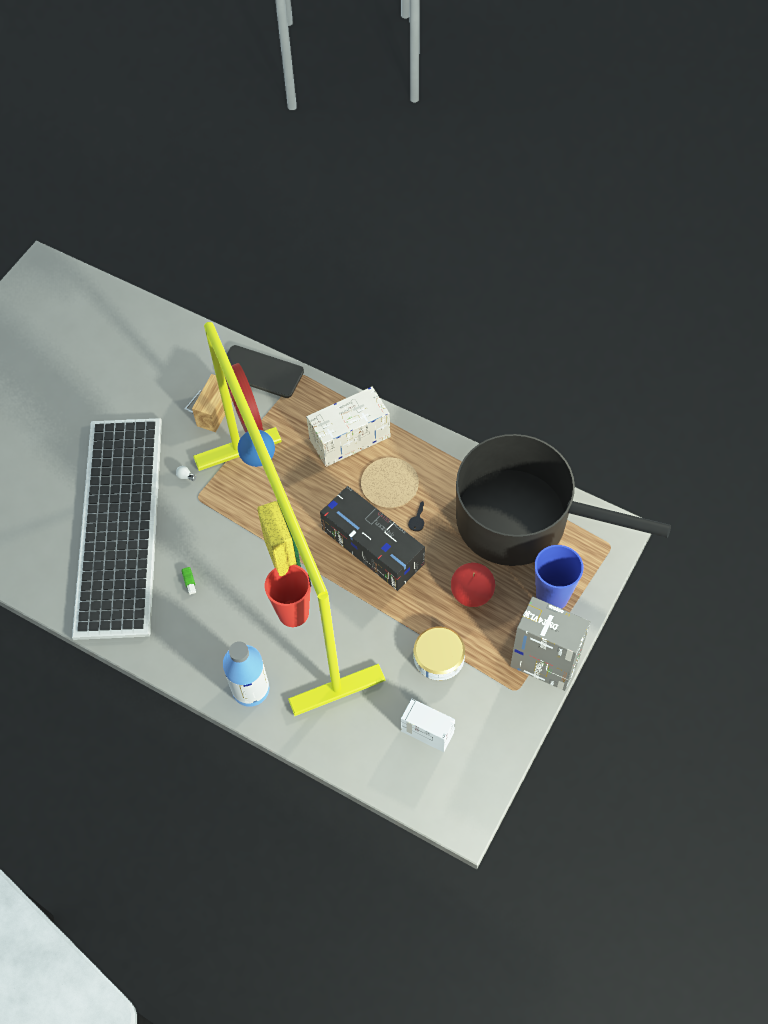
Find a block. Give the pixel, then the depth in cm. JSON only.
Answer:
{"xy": [209, 406], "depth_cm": 228.8}

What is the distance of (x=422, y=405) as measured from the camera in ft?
11.021

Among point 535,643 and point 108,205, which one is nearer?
point 535,643

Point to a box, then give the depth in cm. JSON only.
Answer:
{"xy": [349, 426], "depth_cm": 223.3}

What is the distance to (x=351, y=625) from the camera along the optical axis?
7.012 feet

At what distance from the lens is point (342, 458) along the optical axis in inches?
90.22

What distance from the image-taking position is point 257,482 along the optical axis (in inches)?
89.56

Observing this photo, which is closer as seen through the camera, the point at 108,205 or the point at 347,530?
the point at 347,530

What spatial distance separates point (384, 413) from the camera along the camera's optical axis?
2245mm

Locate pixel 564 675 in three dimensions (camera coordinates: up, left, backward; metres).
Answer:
(-0.262, -0.289, -2.018)

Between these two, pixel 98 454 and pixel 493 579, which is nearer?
pixel 493 579

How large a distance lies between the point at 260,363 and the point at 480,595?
648 millimetres

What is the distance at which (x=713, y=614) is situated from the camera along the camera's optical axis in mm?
3049

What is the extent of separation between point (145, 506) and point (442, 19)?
2505 millimetres

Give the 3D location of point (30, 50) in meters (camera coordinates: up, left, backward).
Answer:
(1.483, 1.136, -4.051)

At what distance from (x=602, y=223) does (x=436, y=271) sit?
1.682 feet

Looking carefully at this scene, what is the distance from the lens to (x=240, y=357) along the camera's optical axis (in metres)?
2.399

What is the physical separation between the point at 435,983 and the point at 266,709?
0.940 meters

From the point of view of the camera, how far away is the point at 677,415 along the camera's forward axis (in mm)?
3327
